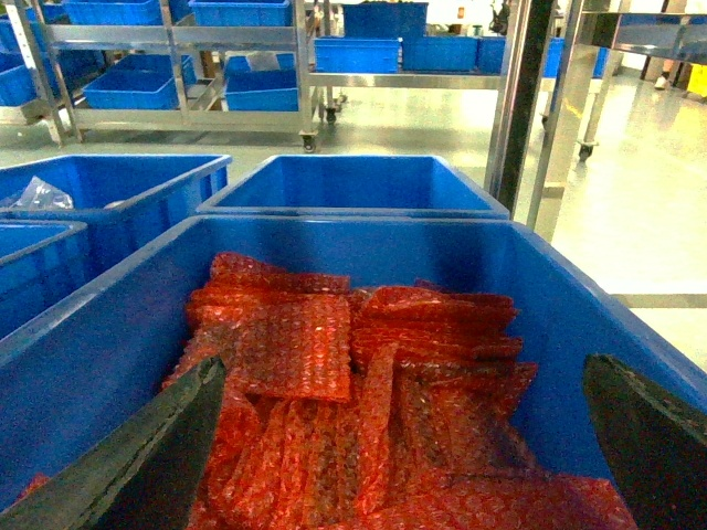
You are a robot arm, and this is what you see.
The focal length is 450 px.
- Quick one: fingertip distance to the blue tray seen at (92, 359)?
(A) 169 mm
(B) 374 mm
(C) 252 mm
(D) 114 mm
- C
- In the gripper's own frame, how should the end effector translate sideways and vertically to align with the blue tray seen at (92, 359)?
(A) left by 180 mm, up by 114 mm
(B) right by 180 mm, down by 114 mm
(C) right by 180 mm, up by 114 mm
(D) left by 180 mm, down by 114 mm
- D
